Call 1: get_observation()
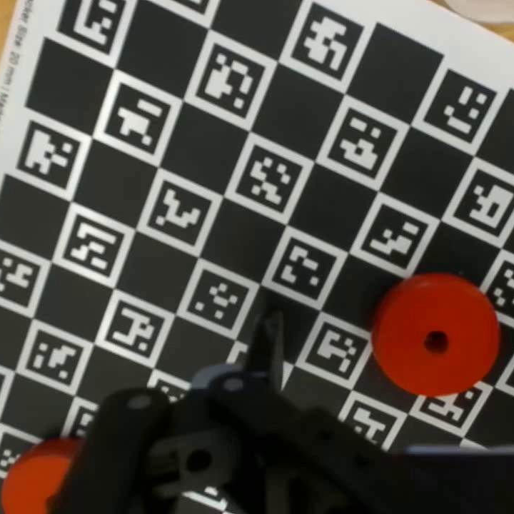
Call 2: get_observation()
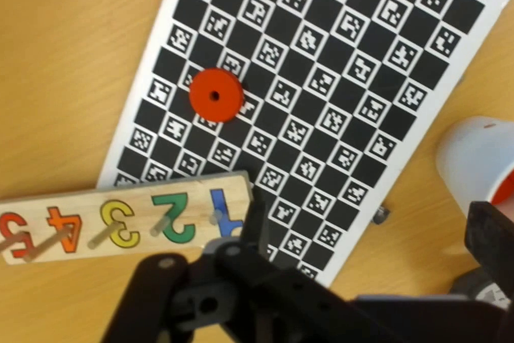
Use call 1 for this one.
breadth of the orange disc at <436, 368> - 3.7 centimetres
